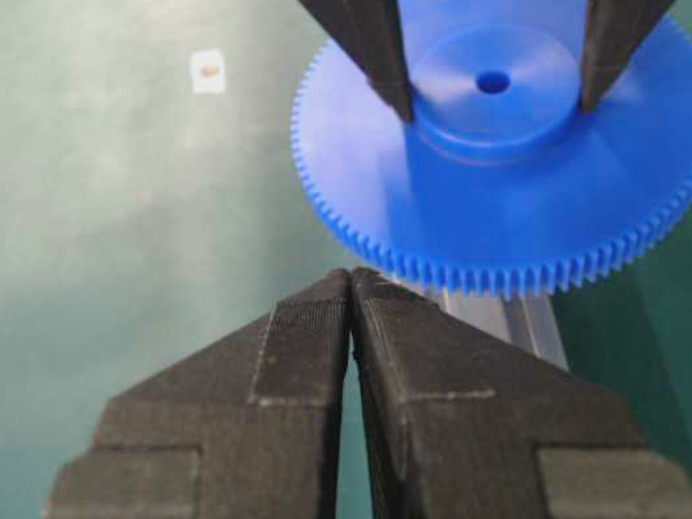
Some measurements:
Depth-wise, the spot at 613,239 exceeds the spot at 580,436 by 12.7 cm.
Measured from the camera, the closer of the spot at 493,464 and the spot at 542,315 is the spot at 493,464.
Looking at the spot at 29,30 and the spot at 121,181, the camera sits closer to the spot at 121,181.
